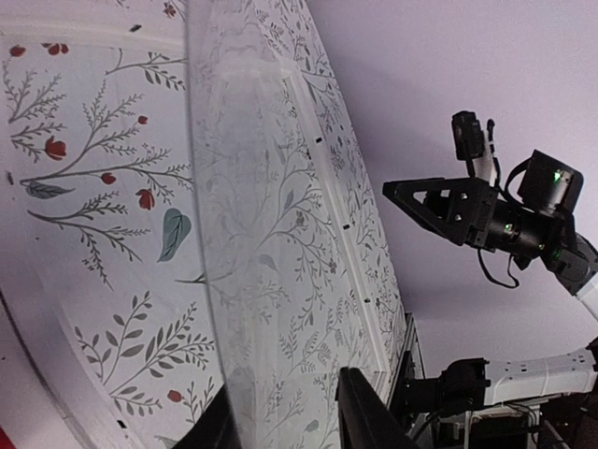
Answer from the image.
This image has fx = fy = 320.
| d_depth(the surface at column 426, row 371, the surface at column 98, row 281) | 0.566m |
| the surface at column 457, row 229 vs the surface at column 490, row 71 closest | the surface at column 457, row 229 |
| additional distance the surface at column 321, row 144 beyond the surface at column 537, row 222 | 0.106m |
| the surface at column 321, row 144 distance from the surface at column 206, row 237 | 0.248m |
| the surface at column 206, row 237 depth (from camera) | 0.190m |
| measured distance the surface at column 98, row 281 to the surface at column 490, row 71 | 0.638m |
